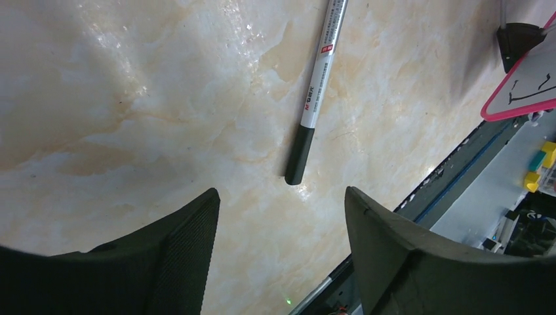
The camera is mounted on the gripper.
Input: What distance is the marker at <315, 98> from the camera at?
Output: 7.2 inches
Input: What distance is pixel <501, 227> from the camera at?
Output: 33.2 inches
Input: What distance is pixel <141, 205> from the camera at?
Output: 5.8 inches
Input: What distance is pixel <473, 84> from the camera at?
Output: 13.3 inches
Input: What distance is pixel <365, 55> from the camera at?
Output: 8.0 inches
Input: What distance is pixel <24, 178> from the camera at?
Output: 4.4 inches
